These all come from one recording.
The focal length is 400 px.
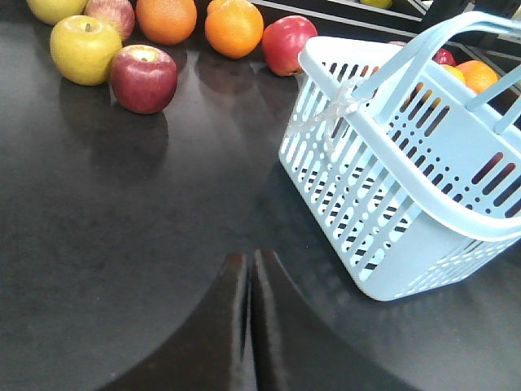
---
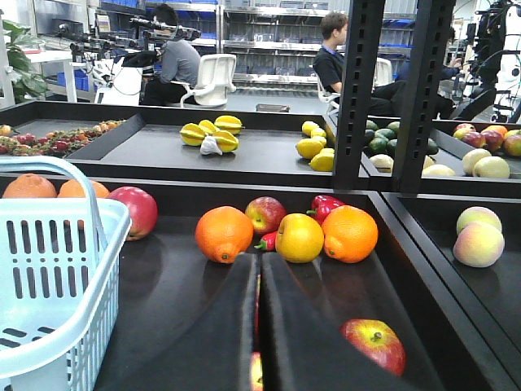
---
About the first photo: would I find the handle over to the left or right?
right

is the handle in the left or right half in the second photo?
left

